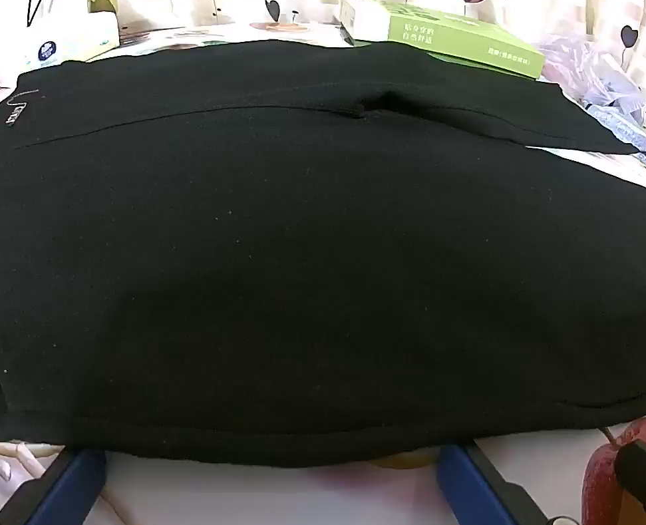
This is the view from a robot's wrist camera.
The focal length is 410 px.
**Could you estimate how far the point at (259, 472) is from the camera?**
The depth is 0.104 meters.

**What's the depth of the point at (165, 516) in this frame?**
Maybe 0.090 meters.

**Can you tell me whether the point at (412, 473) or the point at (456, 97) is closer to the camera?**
The point at (412, 473), by the look of it.

